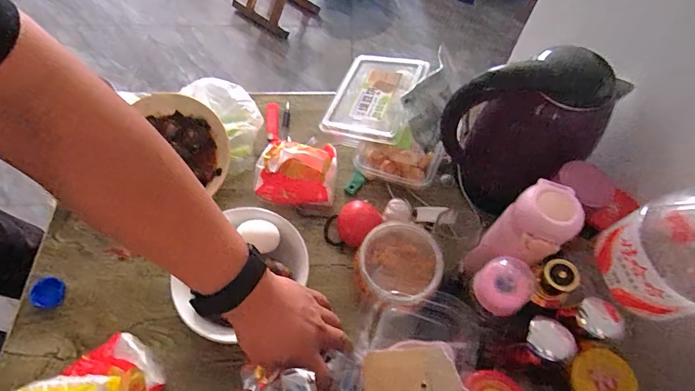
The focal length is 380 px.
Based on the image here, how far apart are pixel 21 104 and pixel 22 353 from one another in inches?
17.28

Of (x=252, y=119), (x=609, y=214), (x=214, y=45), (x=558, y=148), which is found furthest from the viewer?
(x=214, y=45)

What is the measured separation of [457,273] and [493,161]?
16.3 cm

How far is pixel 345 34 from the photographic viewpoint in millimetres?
1527

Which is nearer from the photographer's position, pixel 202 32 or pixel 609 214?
pixel 609 214

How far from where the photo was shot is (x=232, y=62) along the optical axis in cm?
138.8

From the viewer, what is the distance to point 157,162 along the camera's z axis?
277 millimetres

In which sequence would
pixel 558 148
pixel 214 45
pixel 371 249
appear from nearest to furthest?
pixel 558 148 < pixel 371 249 < pixel 214 45

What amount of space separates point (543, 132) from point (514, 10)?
1242mm

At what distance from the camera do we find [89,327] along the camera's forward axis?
513mm

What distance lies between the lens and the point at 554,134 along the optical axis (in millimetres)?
467

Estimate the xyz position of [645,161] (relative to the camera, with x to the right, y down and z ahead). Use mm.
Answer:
(505, -58, 651)

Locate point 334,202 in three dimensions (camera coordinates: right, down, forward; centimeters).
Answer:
(-2.0, 1.2, 59.5)

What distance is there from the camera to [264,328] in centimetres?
35.6

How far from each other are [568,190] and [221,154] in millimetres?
479

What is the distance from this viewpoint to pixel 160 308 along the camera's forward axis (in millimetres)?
529

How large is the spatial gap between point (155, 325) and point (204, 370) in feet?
0.304

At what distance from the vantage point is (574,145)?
0.472m

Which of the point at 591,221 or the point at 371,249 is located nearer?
the point at 591,221

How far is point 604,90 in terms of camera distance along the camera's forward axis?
0.409m

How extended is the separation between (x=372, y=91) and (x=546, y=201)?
285 mm

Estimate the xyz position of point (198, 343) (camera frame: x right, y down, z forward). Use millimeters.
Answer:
(-198, 197, 510)

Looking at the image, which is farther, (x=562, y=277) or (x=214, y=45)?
(x=214, y=45)
